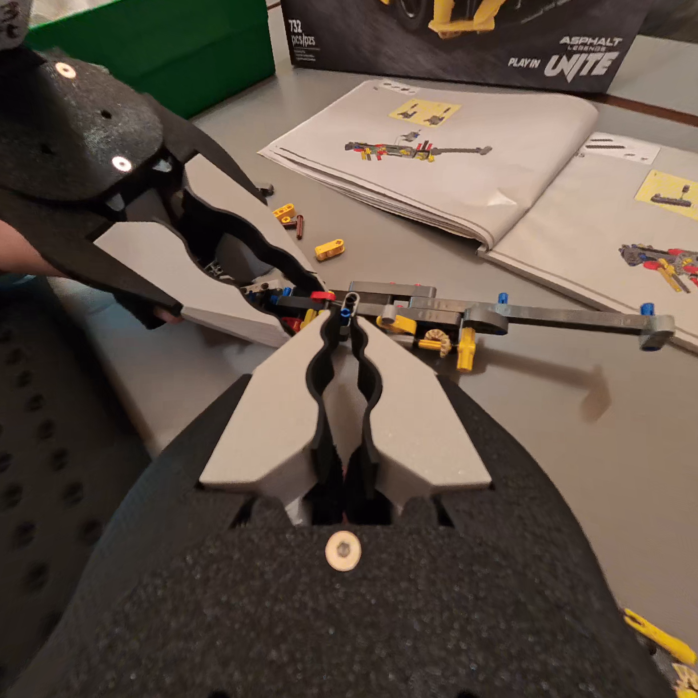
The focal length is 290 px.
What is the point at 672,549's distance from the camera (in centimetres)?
12.6

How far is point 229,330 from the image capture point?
0.481 feet

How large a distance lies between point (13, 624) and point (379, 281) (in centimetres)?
24.4

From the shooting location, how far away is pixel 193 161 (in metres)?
0.147

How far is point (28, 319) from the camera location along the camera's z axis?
198 mm

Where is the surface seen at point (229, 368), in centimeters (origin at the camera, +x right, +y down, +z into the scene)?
(-7.7, 1.2, 18.9)

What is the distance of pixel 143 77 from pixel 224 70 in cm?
9.7

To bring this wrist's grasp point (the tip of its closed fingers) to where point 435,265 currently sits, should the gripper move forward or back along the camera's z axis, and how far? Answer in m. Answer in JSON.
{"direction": "forward", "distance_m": 0.063}

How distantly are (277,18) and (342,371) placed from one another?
2.230ft

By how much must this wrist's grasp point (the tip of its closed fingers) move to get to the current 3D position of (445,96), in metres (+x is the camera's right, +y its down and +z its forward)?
(0.107, -0.264, 0.171)

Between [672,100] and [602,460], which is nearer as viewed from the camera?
[602,460]

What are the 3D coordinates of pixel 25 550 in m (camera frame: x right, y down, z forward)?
(-0.144, 0.090, 0.130)

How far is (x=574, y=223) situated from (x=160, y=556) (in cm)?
28.9

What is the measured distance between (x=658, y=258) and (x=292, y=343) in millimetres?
249

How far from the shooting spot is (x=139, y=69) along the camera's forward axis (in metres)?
0.303

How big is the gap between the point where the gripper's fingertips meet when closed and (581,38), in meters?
0.377

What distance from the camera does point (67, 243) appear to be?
0.375 feet

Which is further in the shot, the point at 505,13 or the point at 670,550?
the point at 505,13

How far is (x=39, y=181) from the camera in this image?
0.110 metres

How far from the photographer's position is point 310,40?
1.227ft

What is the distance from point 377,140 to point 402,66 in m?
0.145

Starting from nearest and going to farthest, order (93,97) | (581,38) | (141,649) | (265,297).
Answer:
(141,649)
(93,97)
(265,297)
(581,38)

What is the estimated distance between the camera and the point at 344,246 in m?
0.234

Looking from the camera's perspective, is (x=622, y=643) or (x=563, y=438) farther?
(x=563, y=438)

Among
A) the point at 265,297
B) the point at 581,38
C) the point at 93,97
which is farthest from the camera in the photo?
the point at 581,38

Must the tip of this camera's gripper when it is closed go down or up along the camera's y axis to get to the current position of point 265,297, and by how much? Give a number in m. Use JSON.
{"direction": "up", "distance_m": 0.019}

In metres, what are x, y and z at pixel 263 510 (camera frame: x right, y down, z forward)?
(-0.017, 0.032, 0.058)
